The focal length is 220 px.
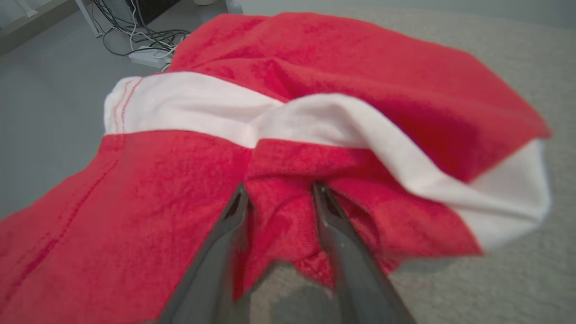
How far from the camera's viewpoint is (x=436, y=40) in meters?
0.155

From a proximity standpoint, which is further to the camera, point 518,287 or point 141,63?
point 141,63

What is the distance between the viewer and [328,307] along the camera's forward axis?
0.259 ft

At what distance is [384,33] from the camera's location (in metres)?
0.130

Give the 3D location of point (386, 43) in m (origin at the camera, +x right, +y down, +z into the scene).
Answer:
(0.056, -0.073, 0.124)

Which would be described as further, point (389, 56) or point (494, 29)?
point (494, 29)

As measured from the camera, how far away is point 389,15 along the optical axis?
0.631 ft

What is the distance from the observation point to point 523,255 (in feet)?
0.243

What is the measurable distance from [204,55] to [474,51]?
18.4 cm

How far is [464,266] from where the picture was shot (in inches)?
3.00

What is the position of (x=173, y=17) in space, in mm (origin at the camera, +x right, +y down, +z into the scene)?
(-616, -831, 1149)

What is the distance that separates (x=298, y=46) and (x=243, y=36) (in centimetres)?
5.0

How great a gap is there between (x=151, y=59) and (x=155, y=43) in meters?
0.175

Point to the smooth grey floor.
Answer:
(45, 112)

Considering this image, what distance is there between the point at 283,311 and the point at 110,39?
1.557 m

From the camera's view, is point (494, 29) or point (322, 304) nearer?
point (322, 304)

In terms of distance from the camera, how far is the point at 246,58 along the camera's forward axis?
0.134m

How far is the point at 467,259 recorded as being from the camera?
0.253 feet

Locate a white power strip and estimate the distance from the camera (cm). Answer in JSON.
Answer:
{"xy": [146, 56], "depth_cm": 102.6}
